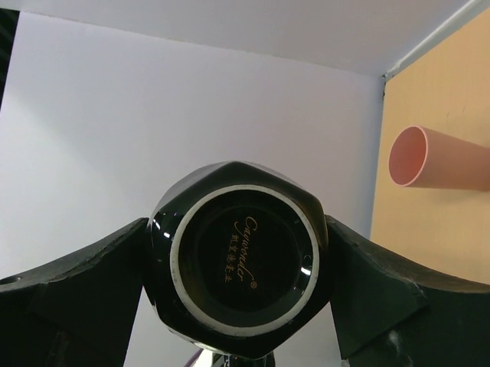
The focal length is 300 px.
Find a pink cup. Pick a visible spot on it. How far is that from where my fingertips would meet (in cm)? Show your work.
Where the fingertips would meet: at (236, 224), depth ≈ 14.9 cm
Pink cup: at (427, 158), depth ≈ 37.3 cm
Ahead = object depth - fingertip depth = 37.3 - 14.9 = 22.4 cm
Right of the fingertips ≈ 23.0 cm
Down from the fingertips ≈ -5.3 cm
Total distance = √(ahead² + right² + down²) = √(22.4² + 23.0² + (-5.3)²) = 32.5 cm
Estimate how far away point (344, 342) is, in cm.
11.1
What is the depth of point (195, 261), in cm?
10.7
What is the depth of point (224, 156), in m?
0.734
